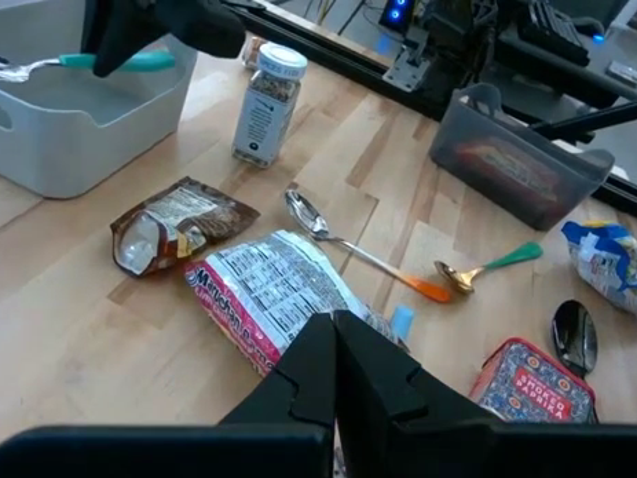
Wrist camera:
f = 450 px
**Question:** Left or right: which way does the snack bag at (x=617, y=266) travel to reach the small bottle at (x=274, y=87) in this shot?
**Answer:** left

**Question:** Within the camera frame, is the white bin at (x=54, y=130) situated up or down from the snack bag at (x=617, y=266)?
**Answer:** up

**Question:** To get to the brown packet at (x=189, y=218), what vertical direction in the photo does the small bottle need to move in?
**Answer:** down

**Question:** Using the snack bag at (x=617, y=266) as the anchor, say whether the white bin at (x=54, y=130) is right or left of it in the image.
**Answer:** left

**Question:** Taking the snack bag at (x=617, y=266) as the fixed target, in which direction, right or left, must the brown packet travel within the frame?
**Answer:** right

**Question:** Would a 10 centimetres gap between the fingers be wide enough for the small bottle? (yes/no)
**Answer:** yes

